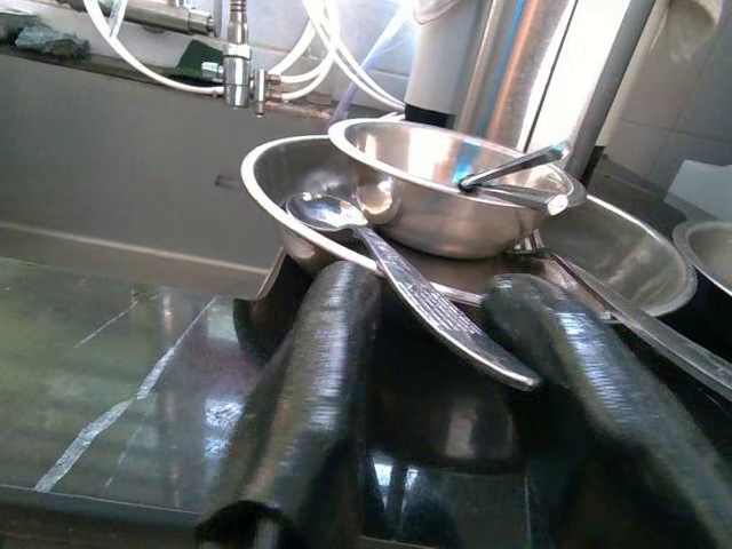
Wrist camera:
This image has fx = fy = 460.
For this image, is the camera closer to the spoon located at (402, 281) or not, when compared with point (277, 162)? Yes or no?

Yes.

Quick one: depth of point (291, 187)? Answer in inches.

8.5 in.

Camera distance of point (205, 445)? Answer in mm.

103 mm.

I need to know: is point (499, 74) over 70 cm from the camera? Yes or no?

No.

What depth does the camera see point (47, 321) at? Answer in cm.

12.9 cm.

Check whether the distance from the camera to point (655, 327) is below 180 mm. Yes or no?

Yes.

